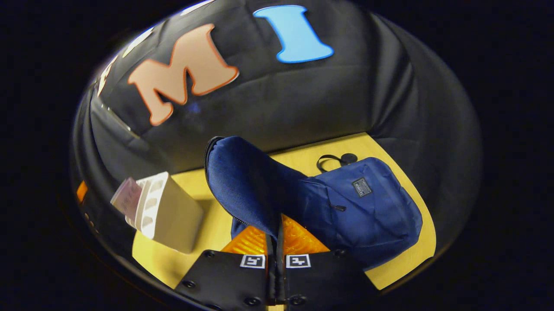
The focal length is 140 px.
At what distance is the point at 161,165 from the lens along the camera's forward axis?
0.587 metres

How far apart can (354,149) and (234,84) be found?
0.521m

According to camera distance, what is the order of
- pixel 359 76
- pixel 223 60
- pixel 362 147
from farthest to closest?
pixel 362 147, pixel 359 76, pixel 223 60

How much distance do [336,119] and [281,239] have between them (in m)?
0.513

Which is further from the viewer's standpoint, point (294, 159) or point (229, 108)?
point (294, 159)

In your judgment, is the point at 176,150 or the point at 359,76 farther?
the point at 176,150

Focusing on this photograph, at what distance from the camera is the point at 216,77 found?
0.317 m

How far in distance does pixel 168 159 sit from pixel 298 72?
0.741 metres

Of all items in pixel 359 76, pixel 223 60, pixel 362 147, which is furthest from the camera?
pixel 362 147

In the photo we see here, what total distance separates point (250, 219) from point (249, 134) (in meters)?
0.436

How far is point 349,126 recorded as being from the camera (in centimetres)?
51.4

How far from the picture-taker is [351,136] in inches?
22.01

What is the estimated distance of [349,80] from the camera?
0.353 m

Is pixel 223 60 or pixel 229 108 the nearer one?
pixel 223 60

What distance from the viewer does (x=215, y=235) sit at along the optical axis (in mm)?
371

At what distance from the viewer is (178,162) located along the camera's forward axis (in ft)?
1.928

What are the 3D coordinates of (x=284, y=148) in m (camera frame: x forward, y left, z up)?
(0.570, -0.030, 0.052)

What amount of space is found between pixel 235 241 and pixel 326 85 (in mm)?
488

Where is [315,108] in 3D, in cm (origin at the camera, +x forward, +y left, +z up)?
(43.3, -13.4, 20.1)

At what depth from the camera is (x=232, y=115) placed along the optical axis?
0.429 metres

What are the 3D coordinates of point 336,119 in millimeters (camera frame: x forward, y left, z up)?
(479, -229, 176)

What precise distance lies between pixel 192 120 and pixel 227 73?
0.230 meters

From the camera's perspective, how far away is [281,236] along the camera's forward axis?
94mm
